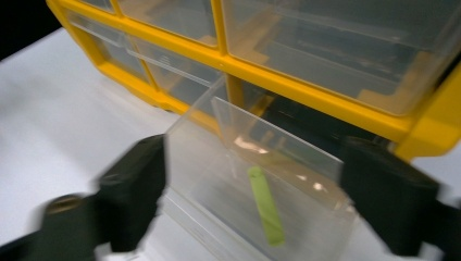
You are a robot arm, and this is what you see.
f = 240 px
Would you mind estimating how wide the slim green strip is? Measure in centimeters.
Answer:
1.5
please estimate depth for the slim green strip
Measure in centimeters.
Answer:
19.0
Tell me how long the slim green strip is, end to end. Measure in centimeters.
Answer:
6.5
